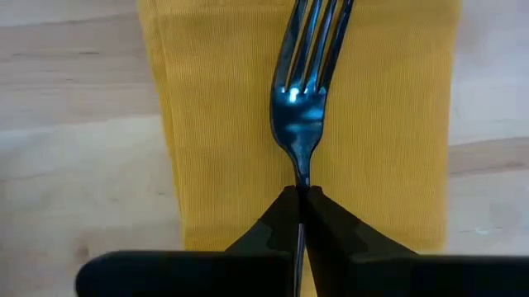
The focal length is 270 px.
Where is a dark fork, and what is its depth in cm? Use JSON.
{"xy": [300, 89], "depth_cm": 10.7}
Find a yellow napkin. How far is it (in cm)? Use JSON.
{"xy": [213, 38], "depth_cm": 11.4}
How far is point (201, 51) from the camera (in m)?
0.115
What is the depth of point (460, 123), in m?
0.119
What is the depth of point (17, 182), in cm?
12.2
